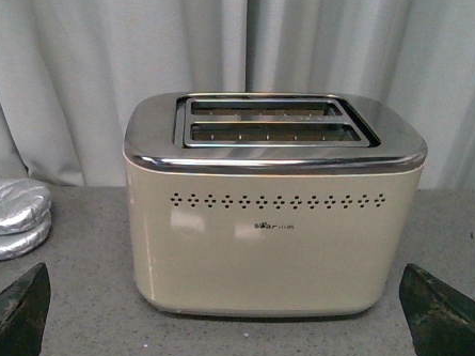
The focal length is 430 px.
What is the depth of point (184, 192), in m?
0.331
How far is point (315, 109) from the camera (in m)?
0.421
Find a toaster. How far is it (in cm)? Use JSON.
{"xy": [270, 200], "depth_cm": 33.0}
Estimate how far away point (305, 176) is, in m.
0.319
